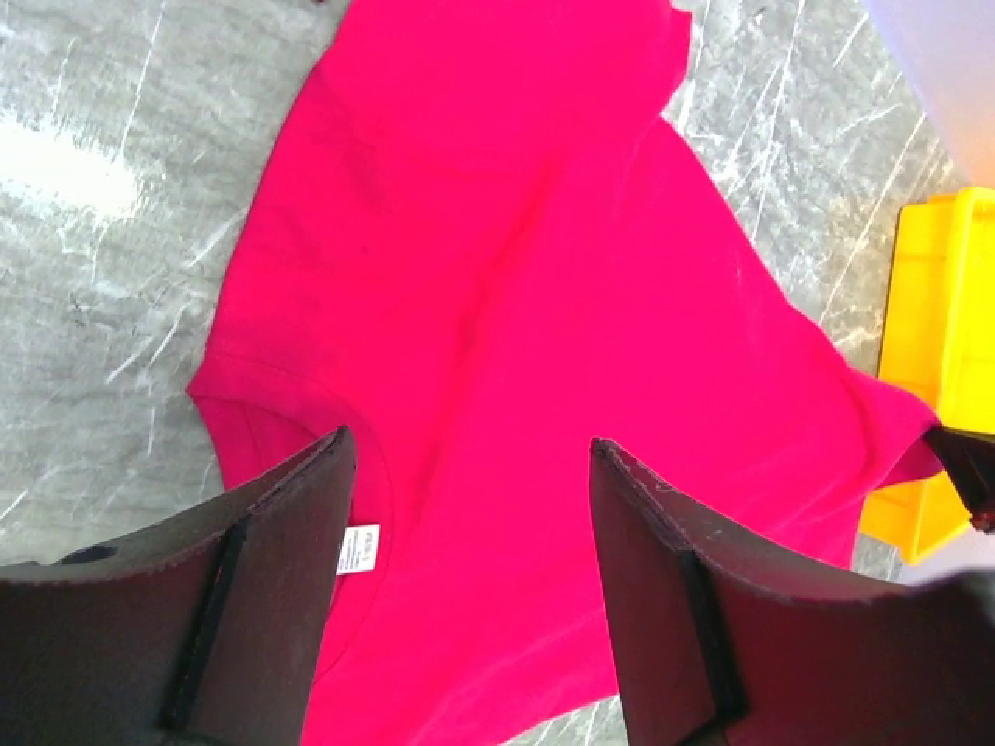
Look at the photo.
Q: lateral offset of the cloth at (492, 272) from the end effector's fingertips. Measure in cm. right: 0.2
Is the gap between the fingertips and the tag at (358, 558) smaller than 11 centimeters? nope
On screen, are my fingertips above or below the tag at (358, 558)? above
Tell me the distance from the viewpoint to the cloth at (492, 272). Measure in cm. 32.0
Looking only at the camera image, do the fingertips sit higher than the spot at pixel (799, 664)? yep
